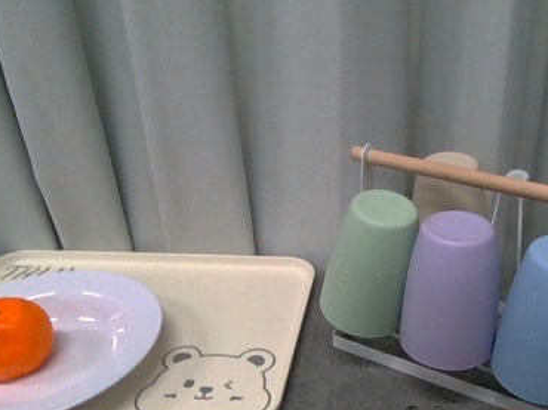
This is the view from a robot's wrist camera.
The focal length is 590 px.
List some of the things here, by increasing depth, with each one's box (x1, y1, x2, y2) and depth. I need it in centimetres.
purple cup: [400, 210, 501, 372], 42.8 cm
green cup: [320, 189, 418, 337], 47.2 cm
beige cup: [412, 151, 487, 224], 54.0 cm

